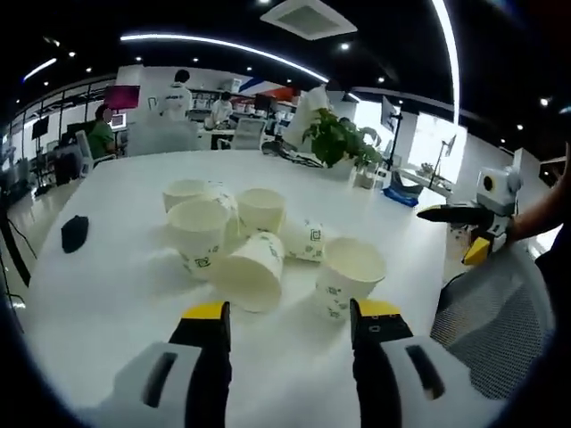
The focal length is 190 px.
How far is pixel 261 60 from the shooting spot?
3.75m

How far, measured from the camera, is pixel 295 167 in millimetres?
926

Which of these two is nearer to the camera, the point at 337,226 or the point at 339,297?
the point at 339,297

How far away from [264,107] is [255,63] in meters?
1.86

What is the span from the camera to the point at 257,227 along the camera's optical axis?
0.25 metres

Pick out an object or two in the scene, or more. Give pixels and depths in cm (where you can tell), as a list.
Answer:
- potted plant (337, 143): 74.8 cm
- large white table (125, 294)
- tipped cup (252, 270): 17.6 cm

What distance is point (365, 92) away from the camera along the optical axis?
458.5cm

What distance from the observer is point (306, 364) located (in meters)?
0.14

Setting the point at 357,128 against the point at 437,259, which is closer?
the point at 437,259

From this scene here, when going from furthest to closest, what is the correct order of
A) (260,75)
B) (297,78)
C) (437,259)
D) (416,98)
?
(297,78), (260,75), (416,98), (437,259)

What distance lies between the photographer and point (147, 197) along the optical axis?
37.6cm

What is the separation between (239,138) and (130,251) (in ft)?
7.51

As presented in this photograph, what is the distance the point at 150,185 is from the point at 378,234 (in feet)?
2.08

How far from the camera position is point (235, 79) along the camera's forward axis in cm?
416.3

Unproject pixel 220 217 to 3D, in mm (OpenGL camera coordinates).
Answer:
(-79, -4, -209)

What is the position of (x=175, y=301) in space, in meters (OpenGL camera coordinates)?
(-0.132, -0.102, -0.172)

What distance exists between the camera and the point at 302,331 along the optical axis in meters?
0.18

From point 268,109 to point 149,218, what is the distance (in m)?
4.20
